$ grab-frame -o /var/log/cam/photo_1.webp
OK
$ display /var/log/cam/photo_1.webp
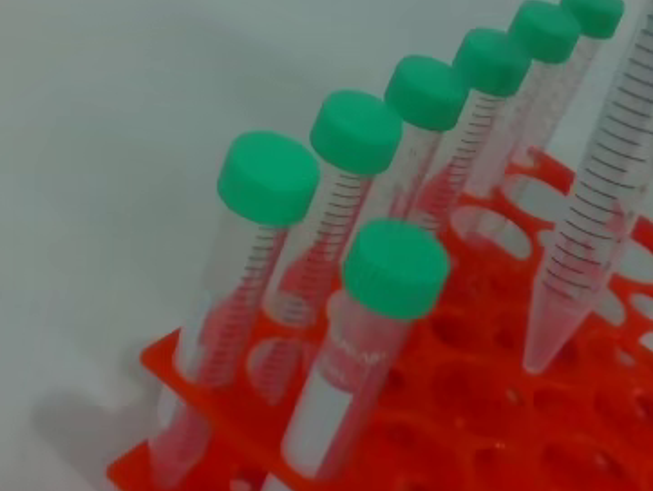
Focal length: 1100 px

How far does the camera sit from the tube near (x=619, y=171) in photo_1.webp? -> About 29.6 centimeters
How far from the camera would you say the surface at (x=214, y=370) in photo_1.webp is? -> About 26.5 centimeters
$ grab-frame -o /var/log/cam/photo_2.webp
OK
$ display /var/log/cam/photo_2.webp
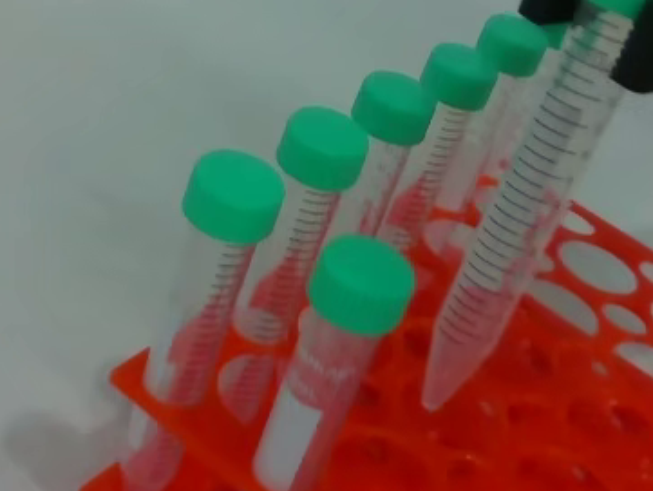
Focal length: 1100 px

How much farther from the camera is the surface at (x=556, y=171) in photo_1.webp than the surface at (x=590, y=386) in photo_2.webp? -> 8.2 centimeters
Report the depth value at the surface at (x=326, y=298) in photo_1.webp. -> About 29.3 centimeters
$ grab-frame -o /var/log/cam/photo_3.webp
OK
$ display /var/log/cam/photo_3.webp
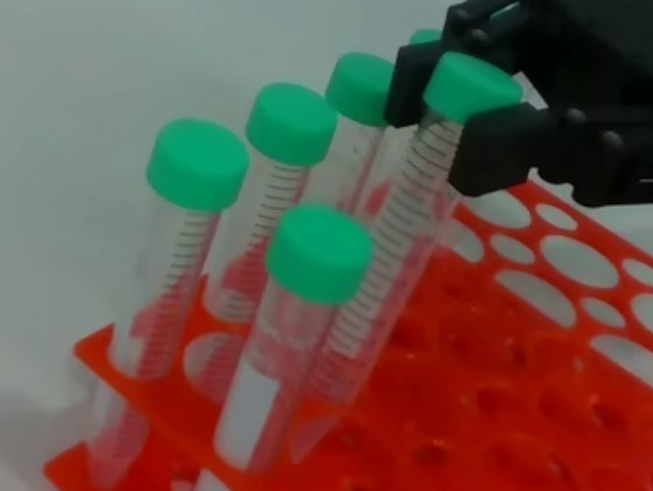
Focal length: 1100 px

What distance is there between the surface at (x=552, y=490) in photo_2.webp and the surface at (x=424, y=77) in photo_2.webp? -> About 12.2 centimeters
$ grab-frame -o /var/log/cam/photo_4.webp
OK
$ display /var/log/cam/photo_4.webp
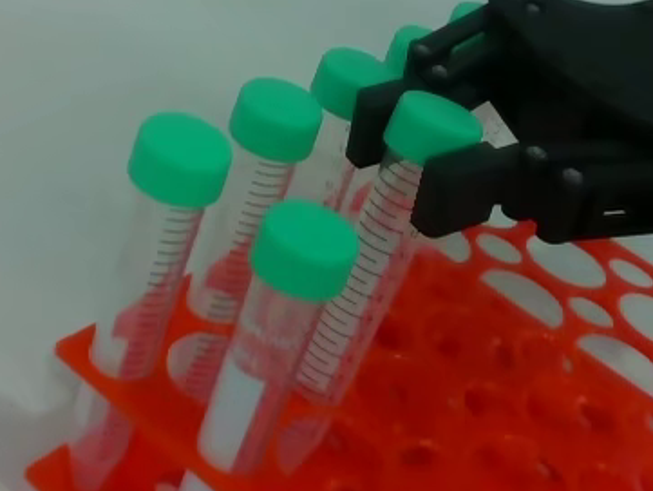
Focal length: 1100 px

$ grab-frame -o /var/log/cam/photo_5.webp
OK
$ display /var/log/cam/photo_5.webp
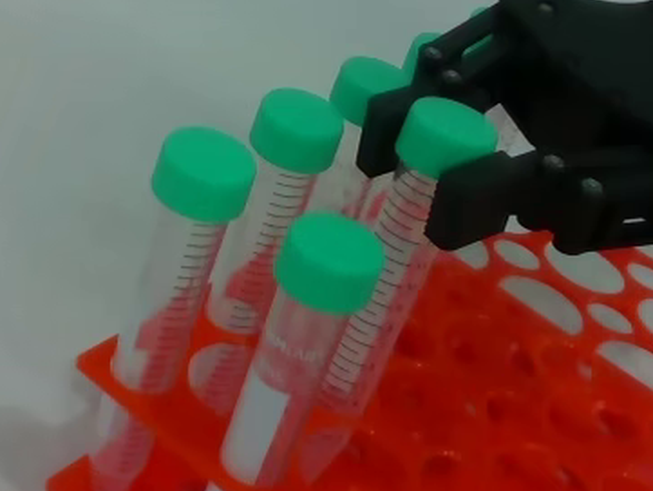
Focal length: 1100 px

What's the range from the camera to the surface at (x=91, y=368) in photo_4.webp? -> About 25.7 centimeters
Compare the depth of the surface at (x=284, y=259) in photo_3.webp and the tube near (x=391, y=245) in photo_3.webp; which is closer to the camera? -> The surface at (x=284, y=259) in photo_3.webp
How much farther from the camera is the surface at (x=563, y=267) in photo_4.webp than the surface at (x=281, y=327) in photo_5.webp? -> 19.7 centimeters
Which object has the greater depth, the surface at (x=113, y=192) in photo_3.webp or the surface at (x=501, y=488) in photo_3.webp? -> The surface at (x=113, y=192) in photo_3.webp
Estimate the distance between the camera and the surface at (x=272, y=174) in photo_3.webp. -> About 26.0 centimeters
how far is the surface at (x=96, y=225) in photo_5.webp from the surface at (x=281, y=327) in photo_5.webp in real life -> About 18.4 centimeters
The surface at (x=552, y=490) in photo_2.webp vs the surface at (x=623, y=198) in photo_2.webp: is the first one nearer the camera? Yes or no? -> Yes
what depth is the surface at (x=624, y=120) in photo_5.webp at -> About 26.0 centimeters
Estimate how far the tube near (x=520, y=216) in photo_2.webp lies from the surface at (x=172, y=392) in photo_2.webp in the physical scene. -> About 10.0 centimeters
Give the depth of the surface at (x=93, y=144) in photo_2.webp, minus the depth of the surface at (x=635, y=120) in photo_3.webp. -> 18.1 centimeters
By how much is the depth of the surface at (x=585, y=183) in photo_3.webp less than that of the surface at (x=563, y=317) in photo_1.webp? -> 7.1 centimeters
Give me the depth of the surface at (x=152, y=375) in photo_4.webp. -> About 26.0 centimeters
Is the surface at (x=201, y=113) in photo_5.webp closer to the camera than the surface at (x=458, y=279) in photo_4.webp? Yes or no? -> No
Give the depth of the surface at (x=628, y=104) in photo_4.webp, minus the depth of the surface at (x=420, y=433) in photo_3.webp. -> -4.4 centimeters
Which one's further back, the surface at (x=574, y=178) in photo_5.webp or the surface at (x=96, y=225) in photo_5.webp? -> The surface at (x=96, y=225) in photo_5.webp
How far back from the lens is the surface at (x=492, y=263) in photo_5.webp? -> About 37.8 centimeters
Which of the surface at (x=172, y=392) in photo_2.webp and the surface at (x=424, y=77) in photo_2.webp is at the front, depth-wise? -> The surface at (x=172, y=392) in photo_2.webp
